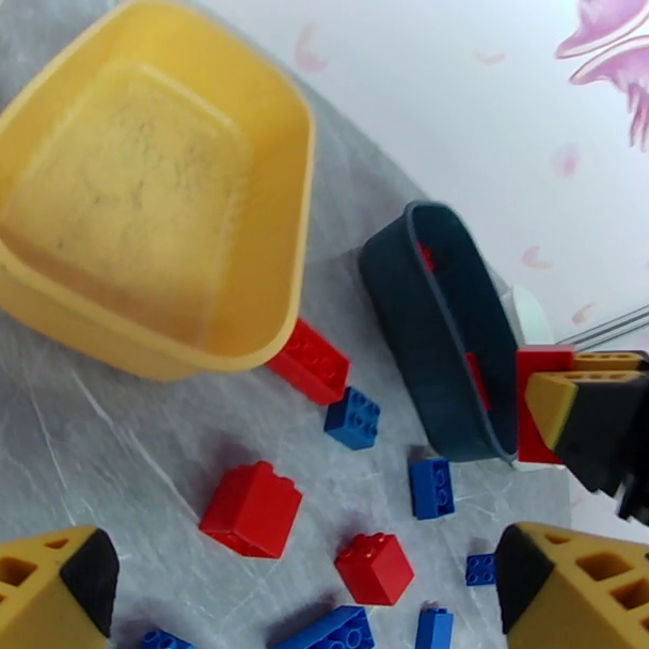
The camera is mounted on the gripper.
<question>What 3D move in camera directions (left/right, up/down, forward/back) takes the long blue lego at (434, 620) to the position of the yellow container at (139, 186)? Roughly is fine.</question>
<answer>20 centimetres to the left, 31 centimetres up, 4 centimetres back</answer>
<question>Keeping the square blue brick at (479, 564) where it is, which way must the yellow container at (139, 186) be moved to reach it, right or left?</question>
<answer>right</answer>
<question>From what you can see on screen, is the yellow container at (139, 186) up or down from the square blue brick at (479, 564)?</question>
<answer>up</answer>
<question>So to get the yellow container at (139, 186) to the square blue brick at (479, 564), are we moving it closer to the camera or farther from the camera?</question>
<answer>farther</answer>
